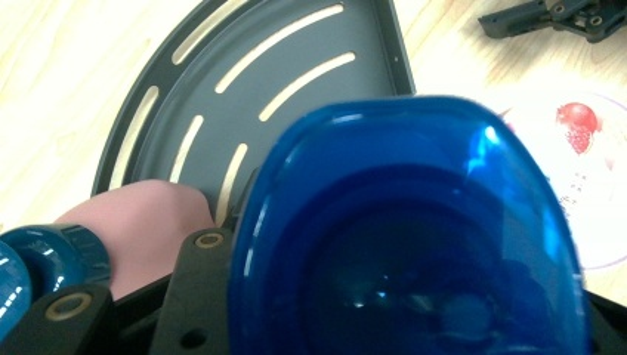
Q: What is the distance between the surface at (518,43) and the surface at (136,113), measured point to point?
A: 29.2 centimetres
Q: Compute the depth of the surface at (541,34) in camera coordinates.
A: 24.4 centimetres
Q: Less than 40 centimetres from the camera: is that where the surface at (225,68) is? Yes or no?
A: Yes
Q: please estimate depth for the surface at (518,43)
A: 24.4 centimetres
